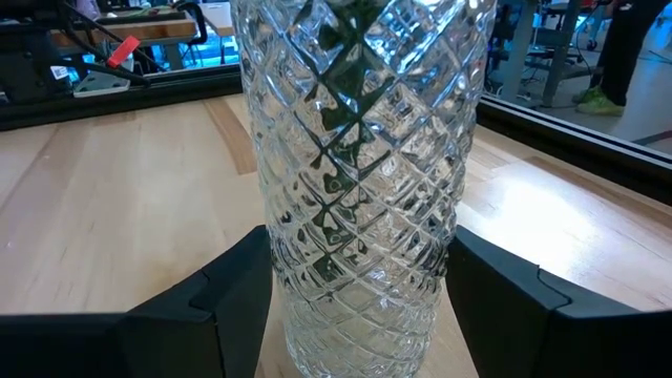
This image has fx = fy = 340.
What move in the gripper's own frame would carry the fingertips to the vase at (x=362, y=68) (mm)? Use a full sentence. The displacement from the fingertips to the vase at (x=362, y=68) in the end-effector frame is 5 mm to the left, 54 mm up and 32 mm back.
